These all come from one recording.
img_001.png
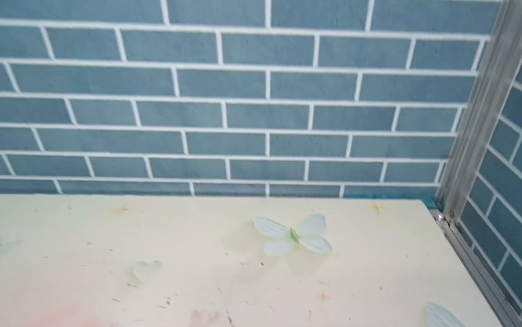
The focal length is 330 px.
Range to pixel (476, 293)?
34.1 centimeters or so.
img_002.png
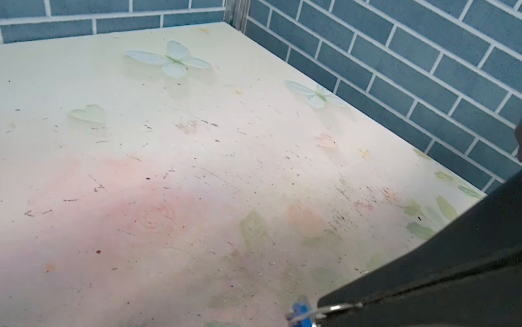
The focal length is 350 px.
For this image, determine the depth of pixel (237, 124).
Roughly 48.6 centimeters from the viewpoint.
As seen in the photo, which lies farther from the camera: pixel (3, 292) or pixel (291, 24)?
Looks like pixel (291, 24).
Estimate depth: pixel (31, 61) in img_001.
About 47.4 centimeters from the camera.
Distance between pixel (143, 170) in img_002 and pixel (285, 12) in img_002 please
~49.0 centimeters
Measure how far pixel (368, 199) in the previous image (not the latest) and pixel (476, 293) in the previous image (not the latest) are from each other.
Estimated: 20.0 centimeters.
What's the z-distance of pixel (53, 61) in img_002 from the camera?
The depth is 48.3 centimeters.
